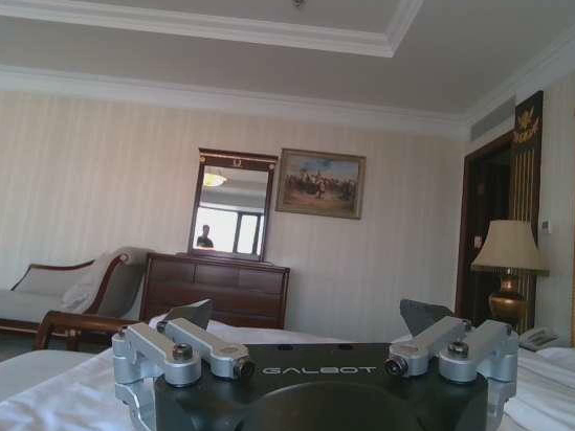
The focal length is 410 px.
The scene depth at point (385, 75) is 11 feet.
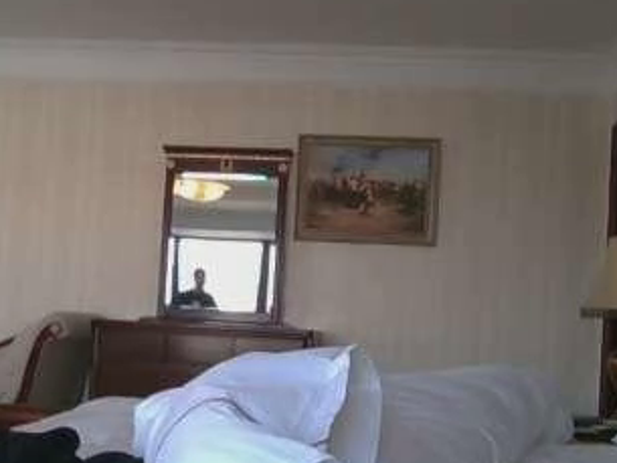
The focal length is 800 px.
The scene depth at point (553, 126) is 15 feet.
